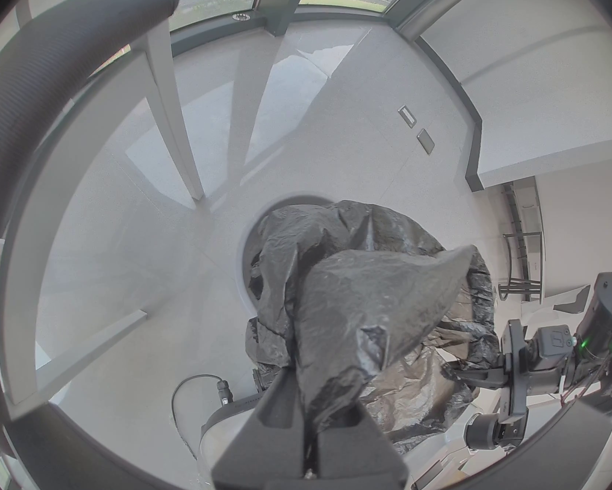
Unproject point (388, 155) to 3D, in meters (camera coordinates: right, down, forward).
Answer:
(0.337, -0.371, 0.708)

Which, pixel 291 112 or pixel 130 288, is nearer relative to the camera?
pixel 130 288

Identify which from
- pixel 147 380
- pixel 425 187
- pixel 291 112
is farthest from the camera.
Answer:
pixel 425 187

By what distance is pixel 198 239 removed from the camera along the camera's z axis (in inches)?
16.79

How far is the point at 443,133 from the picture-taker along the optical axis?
971 millimetres

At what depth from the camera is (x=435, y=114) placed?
97.0 centimetres

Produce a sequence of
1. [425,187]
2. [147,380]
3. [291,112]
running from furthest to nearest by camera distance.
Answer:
1. [425,187]
2. [291,112]
3. [147,380]

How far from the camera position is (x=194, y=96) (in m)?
0.437

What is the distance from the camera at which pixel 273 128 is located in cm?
52.7

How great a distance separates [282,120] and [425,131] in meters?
0.840

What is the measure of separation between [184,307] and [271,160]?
1.481 ft

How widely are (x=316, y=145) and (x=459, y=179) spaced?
103.5 cm

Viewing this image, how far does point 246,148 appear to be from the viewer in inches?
19.34

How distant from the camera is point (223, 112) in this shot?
1.543 feet

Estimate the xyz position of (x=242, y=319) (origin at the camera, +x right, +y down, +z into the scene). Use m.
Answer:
(-0.161, 0.187, 0.448)

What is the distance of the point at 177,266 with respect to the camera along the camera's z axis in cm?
40.1

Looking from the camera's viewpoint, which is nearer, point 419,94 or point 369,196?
point 369,196

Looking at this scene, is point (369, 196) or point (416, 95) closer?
point (369, 196)

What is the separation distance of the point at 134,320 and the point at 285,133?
639 mm

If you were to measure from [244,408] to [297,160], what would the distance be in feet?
2.016

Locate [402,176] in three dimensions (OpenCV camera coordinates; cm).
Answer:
(40.3, -28.9, 72.9)

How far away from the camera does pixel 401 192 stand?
71.4 centimetres

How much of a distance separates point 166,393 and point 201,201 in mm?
516
